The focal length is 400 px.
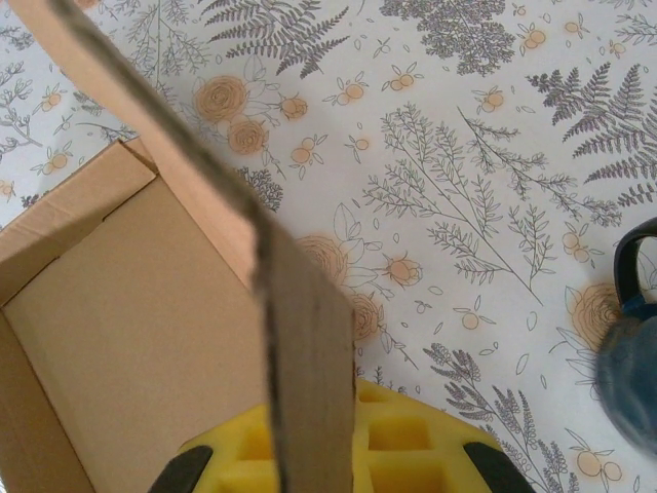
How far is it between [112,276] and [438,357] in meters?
0.210

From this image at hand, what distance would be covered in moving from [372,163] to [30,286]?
0.242 m

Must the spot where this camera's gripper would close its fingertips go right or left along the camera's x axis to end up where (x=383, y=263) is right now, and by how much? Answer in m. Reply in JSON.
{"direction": "right", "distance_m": 0.030}

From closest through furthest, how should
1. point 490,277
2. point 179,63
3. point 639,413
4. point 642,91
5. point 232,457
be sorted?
point 232,457 → point 639,413 → point 490,277 → point 642,91 → point 179,63

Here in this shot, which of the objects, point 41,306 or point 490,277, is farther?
point 41,306

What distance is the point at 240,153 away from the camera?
28.0cm

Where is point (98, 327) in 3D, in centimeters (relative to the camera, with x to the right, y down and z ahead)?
(-14.7, 5.1, 25.0)

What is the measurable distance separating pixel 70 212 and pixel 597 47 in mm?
365

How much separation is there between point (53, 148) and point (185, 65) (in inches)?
4.65

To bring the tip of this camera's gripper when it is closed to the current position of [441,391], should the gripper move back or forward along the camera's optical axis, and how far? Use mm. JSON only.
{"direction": "forward", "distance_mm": 127}

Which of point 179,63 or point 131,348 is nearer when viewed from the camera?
point 131,348

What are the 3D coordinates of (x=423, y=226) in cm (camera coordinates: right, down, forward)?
(5.7, -1.2, 24.9)

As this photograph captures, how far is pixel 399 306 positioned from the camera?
237mm

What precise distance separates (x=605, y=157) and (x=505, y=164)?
0.061 m

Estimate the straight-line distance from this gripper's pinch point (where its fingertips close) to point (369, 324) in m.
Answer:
0.145

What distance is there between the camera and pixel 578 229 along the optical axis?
237mm

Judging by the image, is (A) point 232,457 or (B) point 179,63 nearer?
(A) point 232,457

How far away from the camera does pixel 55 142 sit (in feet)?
0.992

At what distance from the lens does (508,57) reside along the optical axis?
0.277 metres

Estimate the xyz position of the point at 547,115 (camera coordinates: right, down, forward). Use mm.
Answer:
(142, -86, 261)

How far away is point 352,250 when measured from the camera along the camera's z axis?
0.250m

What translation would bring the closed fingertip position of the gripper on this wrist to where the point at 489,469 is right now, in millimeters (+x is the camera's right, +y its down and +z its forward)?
(21, -4, -36)

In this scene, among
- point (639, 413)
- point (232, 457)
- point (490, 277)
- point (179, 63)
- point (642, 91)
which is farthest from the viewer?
point (179, 63)

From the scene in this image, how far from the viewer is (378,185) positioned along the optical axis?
261mm

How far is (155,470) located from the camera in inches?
8.79

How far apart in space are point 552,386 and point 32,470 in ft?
0.924

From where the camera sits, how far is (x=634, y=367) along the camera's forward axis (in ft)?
0.565
